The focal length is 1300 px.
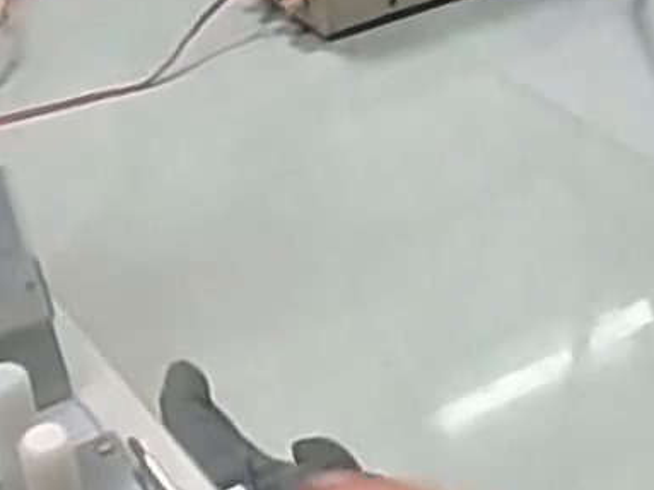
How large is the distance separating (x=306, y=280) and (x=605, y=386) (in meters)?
0.152

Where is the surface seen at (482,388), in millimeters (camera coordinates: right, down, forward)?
(68, 62, 574)

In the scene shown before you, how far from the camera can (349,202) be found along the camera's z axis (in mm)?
680

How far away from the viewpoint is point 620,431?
549mm

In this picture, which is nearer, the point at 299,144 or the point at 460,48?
the point at 299,144

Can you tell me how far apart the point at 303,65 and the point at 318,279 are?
212 millimetres

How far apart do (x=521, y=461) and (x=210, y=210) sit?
0.745ft

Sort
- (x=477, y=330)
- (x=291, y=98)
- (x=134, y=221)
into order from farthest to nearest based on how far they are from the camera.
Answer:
(x=291, y=98) > (x=134, y=221) > (x=477, y=330)

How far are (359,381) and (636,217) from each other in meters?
0.179

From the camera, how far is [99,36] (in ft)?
2.863

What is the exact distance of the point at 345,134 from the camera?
0.731m

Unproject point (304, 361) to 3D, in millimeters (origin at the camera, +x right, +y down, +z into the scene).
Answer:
(-10, 52, 591)

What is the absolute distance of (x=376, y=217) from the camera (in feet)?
2.190

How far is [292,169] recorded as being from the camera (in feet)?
2.326

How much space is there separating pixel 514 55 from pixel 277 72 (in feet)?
0.484

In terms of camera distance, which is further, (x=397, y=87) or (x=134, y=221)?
(x=397, y=87)

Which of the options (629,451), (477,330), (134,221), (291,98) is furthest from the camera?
(291,98)

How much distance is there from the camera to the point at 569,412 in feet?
1.837

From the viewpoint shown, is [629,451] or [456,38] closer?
[629,451]

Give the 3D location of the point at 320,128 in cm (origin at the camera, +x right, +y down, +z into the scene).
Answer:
(-0.4, -6.6, 73.8)

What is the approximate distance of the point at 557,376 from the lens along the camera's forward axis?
1.894ft

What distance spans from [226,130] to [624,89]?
0.234 meters

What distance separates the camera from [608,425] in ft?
1.810
